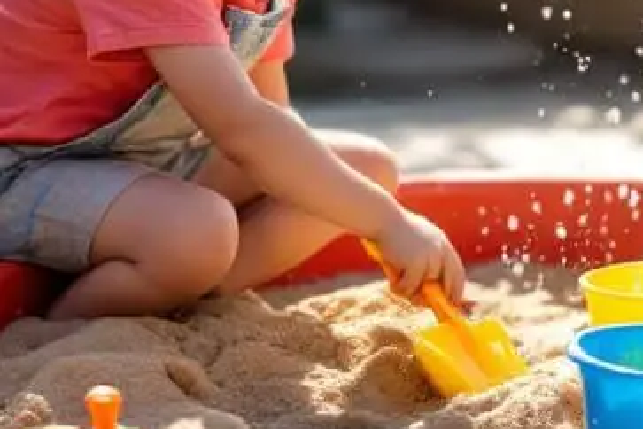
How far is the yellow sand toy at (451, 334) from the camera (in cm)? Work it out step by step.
Edges: (367, 241), (455, 397)
Actual size ≈ 17.2 cm
Size in the image = √((455 − 367)² + (397 − 241)²) = 179 px
Focal length ≈ 2640 px
Distance = focal length × actual size / size in the image = 2640 × 17.2 / 179 = 253.7 cm
